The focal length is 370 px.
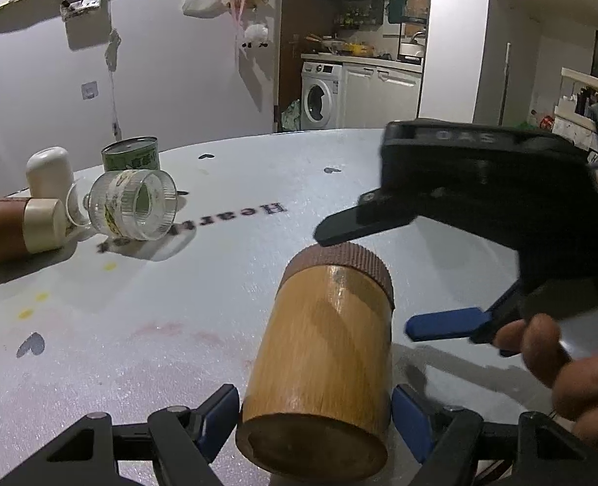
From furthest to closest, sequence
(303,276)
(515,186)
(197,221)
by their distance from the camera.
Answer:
(197,221) → (303,276) → (515,186)

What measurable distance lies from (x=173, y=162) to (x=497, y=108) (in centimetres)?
179.1

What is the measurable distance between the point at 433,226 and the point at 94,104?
44.93 inches

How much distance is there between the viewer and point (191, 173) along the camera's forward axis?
547mm

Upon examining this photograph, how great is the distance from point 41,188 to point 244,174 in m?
0.29

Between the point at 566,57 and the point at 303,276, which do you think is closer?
the point at 303,276

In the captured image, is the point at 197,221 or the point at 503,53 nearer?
the point at 197,221

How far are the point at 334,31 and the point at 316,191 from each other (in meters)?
3.45

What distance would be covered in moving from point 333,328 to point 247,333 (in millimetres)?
125

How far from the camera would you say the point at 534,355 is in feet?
0.39

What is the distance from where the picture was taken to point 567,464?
0.171ft

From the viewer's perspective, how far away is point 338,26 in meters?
3.18

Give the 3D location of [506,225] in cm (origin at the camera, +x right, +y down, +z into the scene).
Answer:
(8.6, -1.0, 13.6)

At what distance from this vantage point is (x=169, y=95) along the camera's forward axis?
1143mm

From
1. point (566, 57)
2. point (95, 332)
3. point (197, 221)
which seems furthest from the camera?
point (566, 57)

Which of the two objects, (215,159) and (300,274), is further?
(215,159)

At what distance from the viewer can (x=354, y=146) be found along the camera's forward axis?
69.5 centimetres

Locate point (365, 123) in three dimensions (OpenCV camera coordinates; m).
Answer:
(0.467, -0.879, 2.547)

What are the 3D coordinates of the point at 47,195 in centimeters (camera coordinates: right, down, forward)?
(-29.6, -7.0, 35.8)

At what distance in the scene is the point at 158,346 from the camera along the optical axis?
0.783 feet

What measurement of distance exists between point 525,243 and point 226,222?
0.32 metres

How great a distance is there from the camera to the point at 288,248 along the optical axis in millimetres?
353

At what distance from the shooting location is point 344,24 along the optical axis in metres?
3.10
